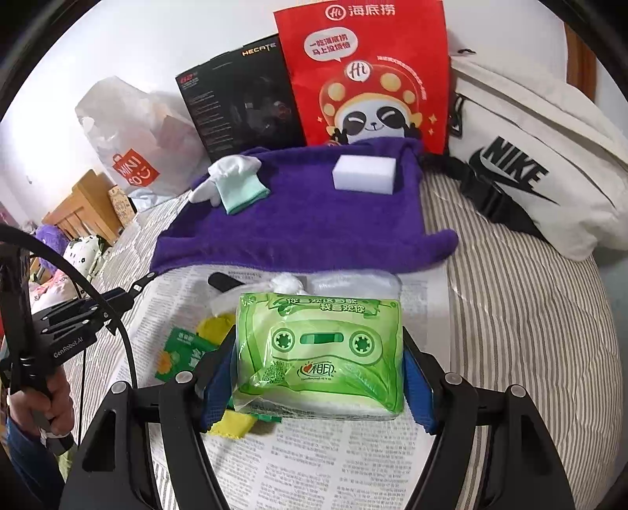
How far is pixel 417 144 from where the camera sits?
11.91 inches

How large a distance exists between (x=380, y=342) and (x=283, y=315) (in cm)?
4.0

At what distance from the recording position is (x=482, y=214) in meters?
0.256

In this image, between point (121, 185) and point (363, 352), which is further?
point (121, 185)

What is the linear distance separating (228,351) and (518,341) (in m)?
0.235

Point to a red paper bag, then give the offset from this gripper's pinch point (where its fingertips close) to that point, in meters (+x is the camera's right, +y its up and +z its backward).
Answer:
[369,75], offset (0.068, 0.299, -0.120)

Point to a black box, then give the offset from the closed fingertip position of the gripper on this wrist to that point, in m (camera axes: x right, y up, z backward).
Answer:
(240, 102), offset (-0.133, 0.310, -0.191)

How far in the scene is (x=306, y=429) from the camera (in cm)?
15.8

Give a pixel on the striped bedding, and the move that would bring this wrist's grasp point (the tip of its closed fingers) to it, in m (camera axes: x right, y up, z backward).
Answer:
(522, 314), offset (0.201, -0.011, -0.044)

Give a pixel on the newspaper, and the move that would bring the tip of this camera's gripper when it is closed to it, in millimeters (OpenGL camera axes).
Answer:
(326, 467), offset (5, -114, -6)

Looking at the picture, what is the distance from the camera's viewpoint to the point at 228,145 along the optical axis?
0.395m

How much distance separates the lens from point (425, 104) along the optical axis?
260mm

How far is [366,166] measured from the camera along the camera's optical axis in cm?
29.7

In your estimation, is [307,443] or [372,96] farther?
[372,96]

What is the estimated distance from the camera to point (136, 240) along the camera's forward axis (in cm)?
38.3

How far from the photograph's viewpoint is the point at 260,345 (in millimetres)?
89

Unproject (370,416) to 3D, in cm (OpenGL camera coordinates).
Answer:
(2.0, -5.9, -8.1)

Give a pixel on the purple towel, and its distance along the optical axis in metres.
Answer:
(298, 224), 0.295 metres

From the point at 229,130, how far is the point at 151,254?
10.18 inches

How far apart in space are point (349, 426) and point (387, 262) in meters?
0.146

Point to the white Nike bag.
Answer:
(550, 173)

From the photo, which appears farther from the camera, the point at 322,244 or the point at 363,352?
the point at 322,244

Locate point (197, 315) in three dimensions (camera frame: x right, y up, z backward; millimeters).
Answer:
(-137, -55, -245)
